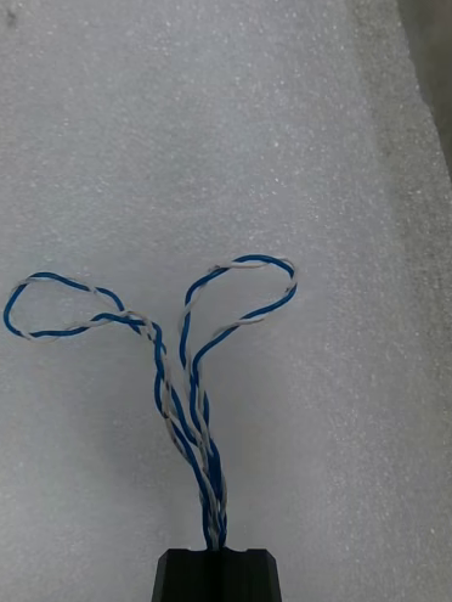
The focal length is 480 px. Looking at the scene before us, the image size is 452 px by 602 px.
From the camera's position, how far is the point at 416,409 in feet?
0.387

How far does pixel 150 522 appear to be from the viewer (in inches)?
4.70

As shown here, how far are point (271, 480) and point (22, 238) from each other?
0.271ft

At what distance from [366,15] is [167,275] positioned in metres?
0.067

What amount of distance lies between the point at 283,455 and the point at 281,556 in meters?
0.030

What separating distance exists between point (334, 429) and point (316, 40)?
87 mm

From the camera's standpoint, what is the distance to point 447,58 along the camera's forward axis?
0.104m

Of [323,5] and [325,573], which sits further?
[325,573]

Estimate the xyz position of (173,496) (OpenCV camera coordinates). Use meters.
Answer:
(-0.013, 0.050, 0.118)

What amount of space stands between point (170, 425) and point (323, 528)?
0.050m

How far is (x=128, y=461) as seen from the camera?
0.116 m

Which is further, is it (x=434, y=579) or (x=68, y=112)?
(x=434, y=579)

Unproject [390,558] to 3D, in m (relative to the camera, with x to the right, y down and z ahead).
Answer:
(0.045, 0.070, 0.126)

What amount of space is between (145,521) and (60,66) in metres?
0.107

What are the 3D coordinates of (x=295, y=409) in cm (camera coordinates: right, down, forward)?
(1.7, 2.6, 11.6)

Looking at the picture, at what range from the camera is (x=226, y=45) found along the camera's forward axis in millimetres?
100

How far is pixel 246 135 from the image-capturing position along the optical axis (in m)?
0.104

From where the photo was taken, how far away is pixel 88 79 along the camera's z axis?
0.326 ft

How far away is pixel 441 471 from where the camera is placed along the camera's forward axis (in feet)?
0.399

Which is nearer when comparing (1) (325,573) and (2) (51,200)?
(2) (51,200)

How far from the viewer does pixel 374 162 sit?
10.7 cm
